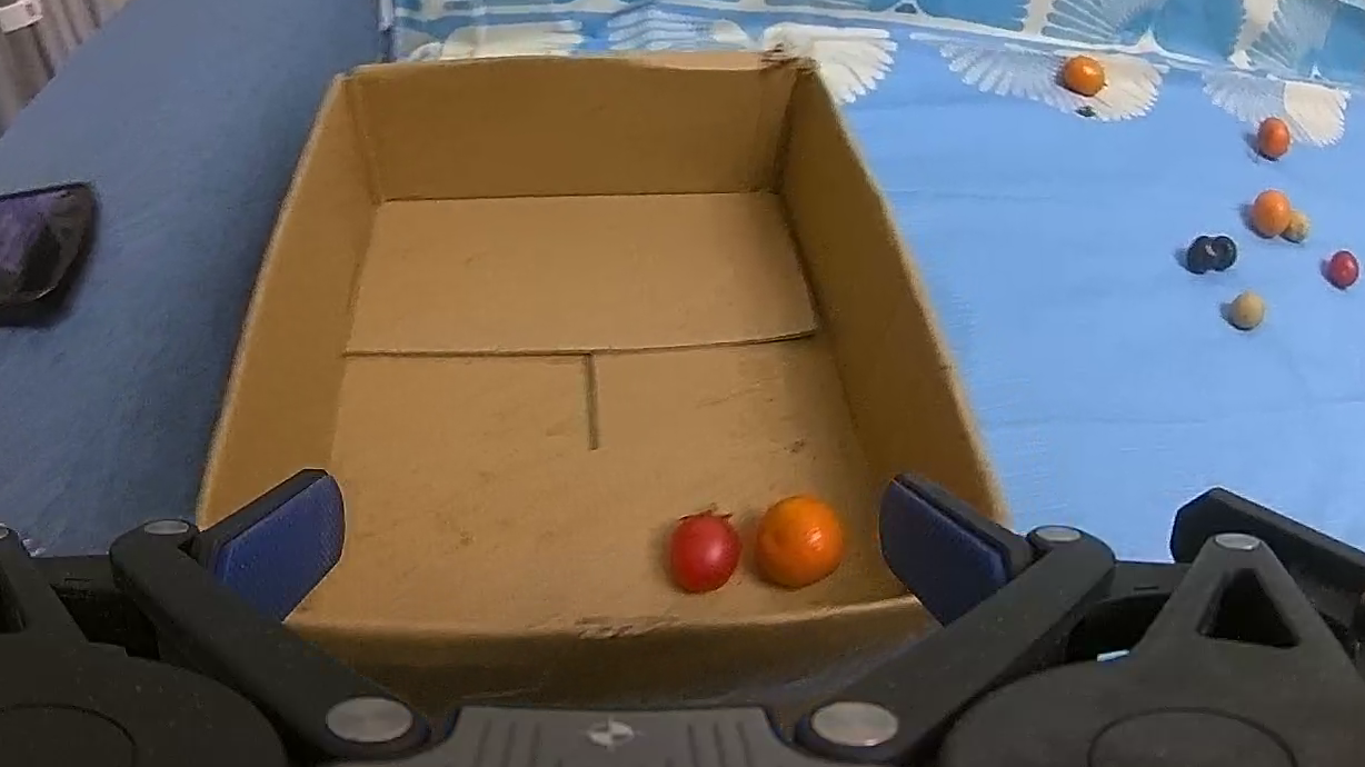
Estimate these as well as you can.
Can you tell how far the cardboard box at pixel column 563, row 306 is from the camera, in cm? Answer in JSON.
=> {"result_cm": 47.4}
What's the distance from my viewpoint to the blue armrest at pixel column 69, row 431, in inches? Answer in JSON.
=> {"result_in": 10.7}
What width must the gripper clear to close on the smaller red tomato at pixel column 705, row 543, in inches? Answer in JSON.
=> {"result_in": 1.2}
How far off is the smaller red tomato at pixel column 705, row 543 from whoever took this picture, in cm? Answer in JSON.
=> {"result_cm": 33.9}
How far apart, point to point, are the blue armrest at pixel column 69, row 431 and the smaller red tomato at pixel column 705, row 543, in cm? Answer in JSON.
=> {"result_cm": 26.8}
